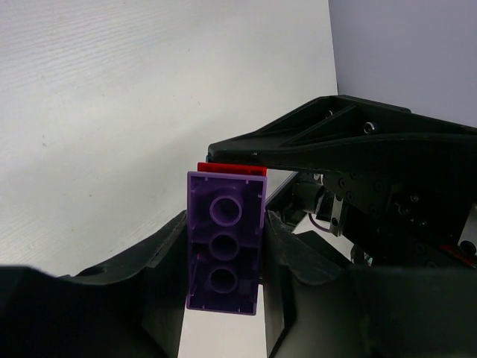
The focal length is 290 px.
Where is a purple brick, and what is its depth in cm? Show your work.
Position in the image: (226, 203)
Opposite edges: (218, 311), (227, 173)
Size in the image = √((227 − 218)² + (311 − 173)²) = 138 px
Real size ≈ 6.1 cm
Depth = focal length × real size / size in the image = 290 × 6.1 / 138 = 12.8 cm
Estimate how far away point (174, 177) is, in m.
0.386
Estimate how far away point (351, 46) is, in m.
0.654
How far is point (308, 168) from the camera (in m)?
0.131
